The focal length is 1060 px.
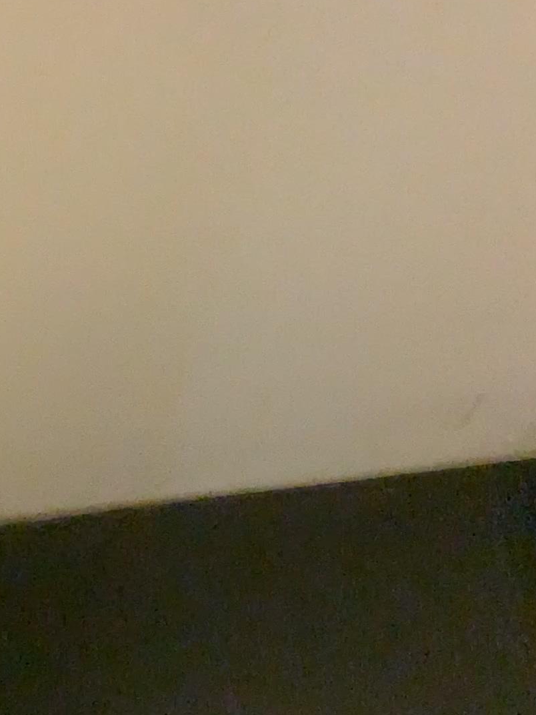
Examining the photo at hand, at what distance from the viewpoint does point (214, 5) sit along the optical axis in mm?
1078

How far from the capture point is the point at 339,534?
169 centimetres

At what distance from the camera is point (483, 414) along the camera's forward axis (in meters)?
1.77

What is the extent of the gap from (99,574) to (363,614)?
40 cm

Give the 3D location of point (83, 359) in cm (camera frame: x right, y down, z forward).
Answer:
(-24, 0, 137)

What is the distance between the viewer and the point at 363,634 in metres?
1.56

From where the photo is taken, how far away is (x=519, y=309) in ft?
5.24

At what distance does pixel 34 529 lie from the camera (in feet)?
5.05

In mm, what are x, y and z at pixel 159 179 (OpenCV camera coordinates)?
(-124, -200, 1211)

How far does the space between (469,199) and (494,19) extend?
25 cm

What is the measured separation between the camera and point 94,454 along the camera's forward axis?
1515 millimetres

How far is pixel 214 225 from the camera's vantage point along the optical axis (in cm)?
128

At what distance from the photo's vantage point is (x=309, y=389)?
61.8 inches

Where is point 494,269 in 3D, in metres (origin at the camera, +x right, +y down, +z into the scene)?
(0.31, -0.12, 1.51)
